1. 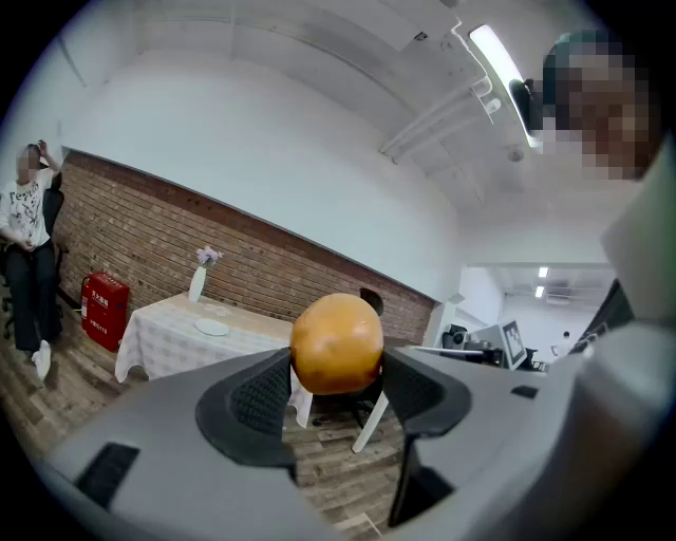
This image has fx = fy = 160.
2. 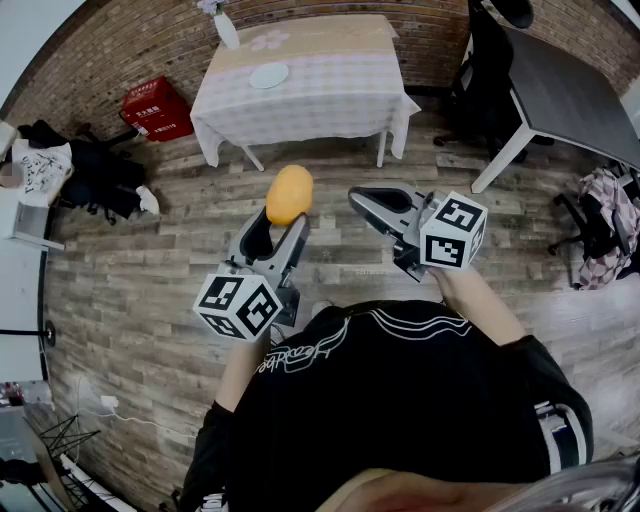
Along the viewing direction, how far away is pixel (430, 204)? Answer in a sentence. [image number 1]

It's 2.04 metres away.

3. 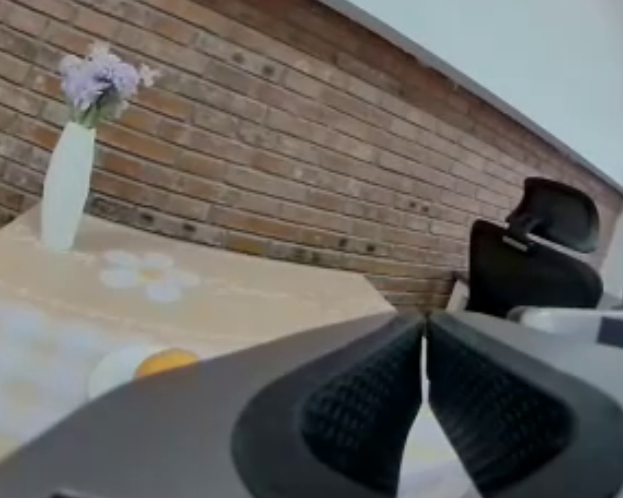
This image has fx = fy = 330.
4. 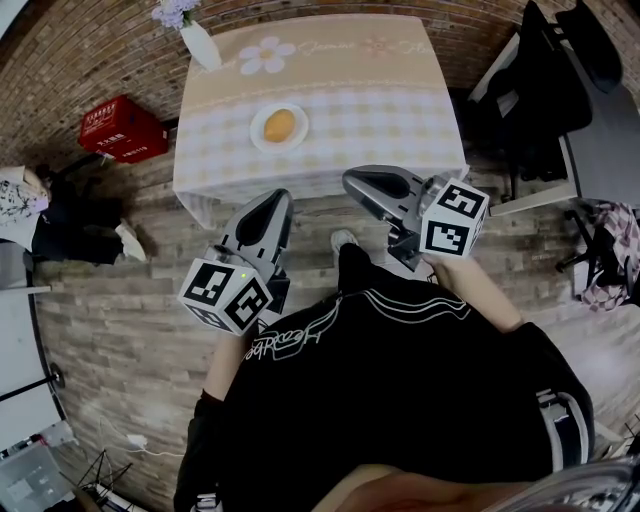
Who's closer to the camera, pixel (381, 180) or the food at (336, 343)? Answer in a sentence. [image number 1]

I'd say the food at (336, 343).

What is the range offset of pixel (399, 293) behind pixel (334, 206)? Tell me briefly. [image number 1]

Roughly 0.58 metres farther from the camera.

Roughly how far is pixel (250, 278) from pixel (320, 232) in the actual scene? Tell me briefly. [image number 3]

Around 0.36 metres, point to point.

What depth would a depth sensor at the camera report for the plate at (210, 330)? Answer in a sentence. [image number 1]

The depth is 0.56 metres.

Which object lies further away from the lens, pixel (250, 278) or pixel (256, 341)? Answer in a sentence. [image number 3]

The more distant is pixel (250, 278).

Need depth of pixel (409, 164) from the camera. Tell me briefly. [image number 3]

About 1.06 metres from the camera.

